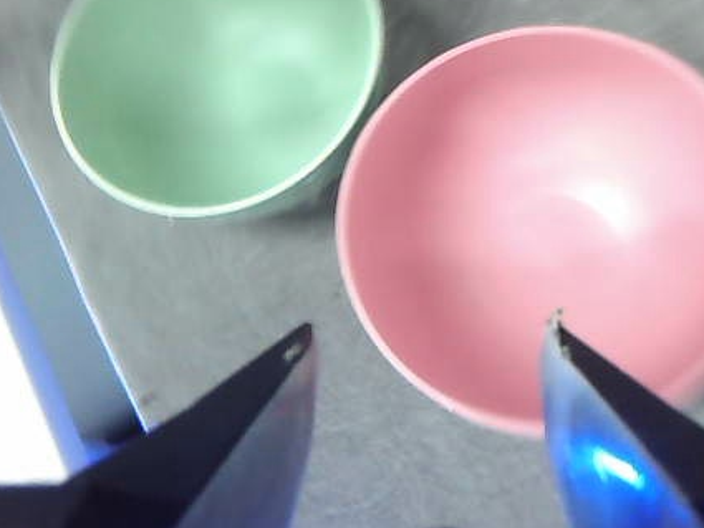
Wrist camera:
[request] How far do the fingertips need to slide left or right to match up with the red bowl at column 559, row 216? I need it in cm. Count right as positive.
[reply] 5.8
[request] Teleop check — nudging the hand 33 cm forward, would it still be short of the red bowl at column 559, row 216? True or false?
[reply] false
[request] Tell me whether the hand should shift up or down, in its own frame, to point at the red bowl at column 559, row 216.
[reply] down
